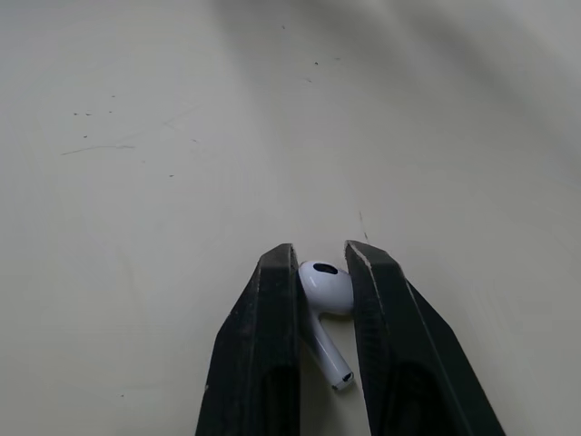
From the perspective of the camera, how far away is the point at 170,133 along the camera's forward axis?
0.125 meters

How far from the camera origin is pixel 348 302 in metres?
0.087

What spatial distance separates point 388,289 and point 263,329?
1.04 inches

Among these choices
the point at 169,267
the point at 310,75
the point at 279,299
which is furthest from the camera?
the point at 310,75

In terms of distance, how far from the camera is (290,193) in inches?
4.59

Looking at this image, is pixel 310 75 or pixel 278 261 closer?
pixel 278 261

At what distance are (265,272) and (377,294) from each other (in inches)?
0.93

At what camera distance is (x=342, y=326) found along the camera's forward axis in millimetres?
91

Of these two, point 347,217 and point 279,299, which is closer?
point 279,299

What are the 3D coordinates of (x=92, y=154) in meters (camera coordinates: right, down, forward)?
(-0.067, -0.021, 0.118)

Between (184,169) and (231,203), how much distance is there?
21 mm

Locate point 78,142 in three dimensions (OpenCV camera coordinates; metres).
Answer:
(-0.073, -0.026, 0.120)

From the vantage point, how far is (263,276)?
0.075 meters

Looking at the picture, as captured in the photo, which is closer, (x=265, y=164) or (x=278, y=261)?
(x=278, y=261)

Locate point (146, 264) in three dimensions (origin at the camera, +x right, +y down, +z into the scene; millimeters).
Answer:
(-41, 13, 100)

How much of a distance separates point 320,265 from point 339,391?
32 millimetres

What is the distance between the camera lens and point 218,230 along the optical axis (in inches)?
4.23

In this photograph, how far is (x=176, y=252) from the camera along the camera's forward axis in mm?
103

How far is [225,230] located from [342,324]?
0.044 meters

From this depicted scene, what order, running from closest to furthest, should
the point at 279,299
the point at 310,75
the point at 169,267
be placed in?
the point at 279,299
the point at 169,267
the point at 310,75

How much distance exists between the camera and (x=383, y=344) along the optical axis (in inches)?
2.53

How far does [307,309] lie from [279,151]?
6.0 centimetres

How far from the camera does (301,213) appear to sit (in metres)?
0.113
